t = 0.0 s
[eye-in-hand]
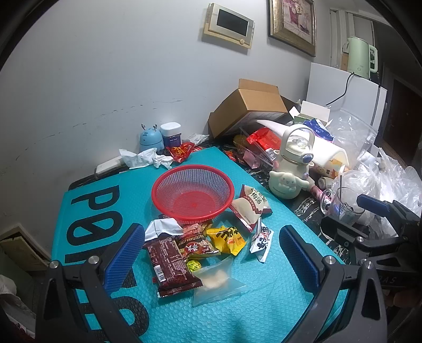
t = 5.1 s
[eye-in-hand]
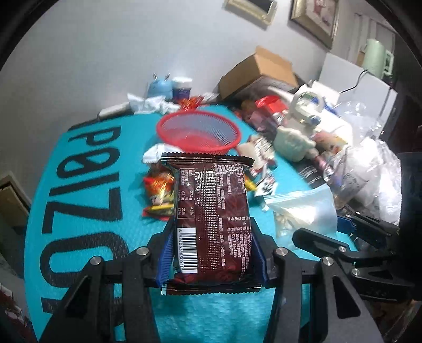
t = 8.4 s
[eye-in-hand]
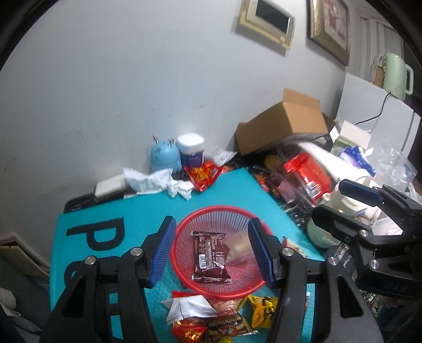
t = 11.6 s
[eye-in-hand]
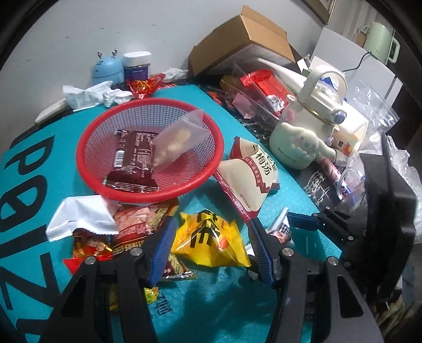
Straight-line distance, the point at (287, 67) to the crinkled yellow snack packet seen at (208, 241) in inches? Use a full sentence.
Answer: The actual distance between the point at (287, 67) and the crinkled yellow snack packet seen at (208, 241) is close to 22.1 inches.
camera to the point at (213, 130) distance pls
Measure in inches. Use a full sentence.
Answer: Along the camera's viewing axis, the point at (213, 130) is 8.1 inches out.
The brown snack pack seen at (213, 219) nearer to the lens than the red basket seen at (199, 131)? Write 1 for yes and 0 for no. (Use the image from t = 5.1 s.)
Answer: 1
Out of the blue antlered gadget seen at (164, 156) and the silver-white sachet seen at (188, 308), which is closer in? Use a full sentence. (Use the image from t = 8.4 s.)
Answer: Comparing how far the blue antlered gadget seen at (164, 156) and the silver-white sachet seen at (188, 308) are from the camera, the nearer is the silver-white sachet.
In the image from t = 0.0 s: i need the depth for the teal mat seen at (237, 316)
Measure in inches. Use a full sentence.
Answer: The camera depth at the teal mat seen at (237, 316) is 7.1 inches.
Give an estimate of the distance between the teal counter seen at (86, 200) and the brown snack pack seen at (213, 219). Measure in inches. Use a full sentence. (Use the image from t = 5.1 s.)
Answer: The actual distance between the teal counter seen at (86, 200) and the brown snack pack seen at (213, 219) is close to 10.2 inches.
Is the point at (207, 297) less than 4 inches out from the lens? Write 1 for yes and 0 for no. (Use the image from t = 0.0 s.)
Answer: 0
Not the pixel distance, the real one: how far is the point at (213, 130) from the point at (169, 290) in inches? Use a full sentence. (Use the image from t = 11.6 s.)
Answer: Taking depth into account, the point at (213, 130) and the point at (169, 290) are 7.6 inches apart.
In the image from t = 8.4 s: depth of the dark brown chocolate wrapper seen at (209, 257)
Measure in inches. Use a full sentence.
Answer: Seen from the camera, the dark brown chocolate wrapper seen at (209, 257) lies at a depth of 9.9 inches.
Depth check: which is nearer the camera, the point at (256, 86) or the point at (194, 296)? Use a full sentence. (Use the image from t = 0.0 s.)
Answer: When the point at (256, 86) and the point at (194, 296) are compared by distance to the camera, the closer is the point at (194, 296).
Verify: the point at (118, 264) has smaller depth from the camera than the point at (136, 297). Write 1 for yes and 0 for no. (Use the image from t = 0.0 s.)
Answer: 1
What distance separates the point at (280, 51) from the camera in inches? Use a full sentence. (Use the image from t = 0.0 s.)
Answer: Looking through the camera, the point at (280, 51) is about 25.8 inches away.
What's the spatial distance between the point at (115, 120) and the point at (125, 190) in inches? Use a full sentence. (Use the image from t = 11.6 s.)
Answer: The point at (125, 190) lies at a distance from the point at (115, 120) of about 4.5 inches.
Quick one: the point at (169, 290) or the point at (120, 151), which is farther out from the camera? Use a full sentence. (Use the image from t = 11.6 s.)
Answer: Of the two, the point at (120, 151) and the point at (169, 290), the farther is the point at (120, 151).
